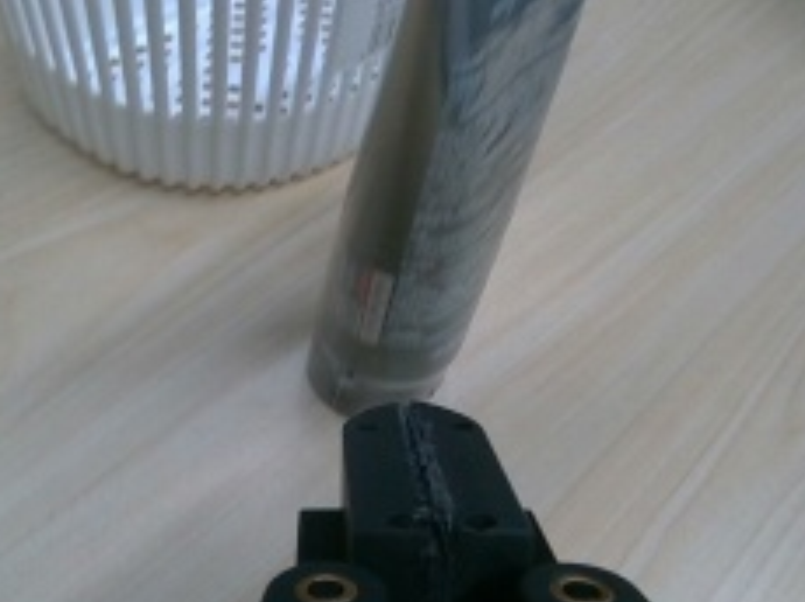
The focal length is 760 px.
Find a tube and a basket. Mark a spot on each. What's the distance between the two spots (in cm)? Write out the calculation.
Tube: pixel (446, 190), depth ≈ 14.7 cm
Basket: pixel (201, 85), depth ≈ 20.3 cm
Gap in the image plane ≈ 7.3 cm
Depth gap = 20.3 − 14.7 = 5.6 cm
Distance = √(gap in the image plane² + depth gap²) = √(7.3² + 5.6²) = 9.2 cm
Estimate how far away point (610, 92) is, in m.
0.304
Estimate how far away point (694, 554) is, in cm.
20.6
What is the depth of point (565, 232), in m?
0.260
